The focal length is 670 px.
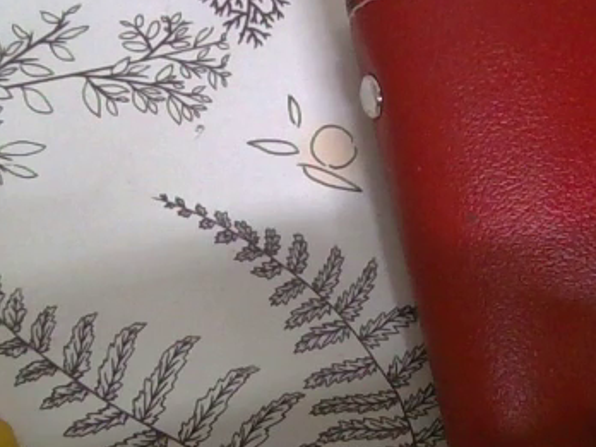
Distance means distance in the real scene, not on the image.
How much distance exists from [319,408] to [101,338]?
0.034m

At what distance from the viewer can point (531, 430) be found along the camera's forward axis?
9.1cm

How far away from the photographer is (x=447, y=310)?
0.094 m

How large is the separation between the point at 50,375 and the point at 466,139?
0.068 m

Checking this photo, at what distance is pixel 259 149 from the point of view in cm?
10.5

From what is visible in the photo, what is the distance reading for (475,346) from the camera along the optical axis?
9.3 cm

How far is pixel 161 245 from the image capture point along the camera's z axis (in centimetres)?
10.1

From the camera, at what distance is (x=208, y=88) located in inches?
4.11

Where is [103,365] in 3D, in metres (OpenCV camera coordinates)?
(-0.028, 0.020, 0.098)

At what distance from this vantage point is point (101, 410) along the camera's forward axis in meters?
0.097

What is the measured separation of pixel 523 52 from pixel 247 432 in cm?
6.9

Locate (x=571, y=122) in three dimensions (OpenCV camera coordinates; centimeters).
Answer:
(4.0, -1.5, 9.5)

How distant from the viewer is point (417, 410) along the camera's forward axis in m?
0.105

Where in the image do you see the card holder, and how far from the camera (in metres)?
(584,144), 0.095 metres
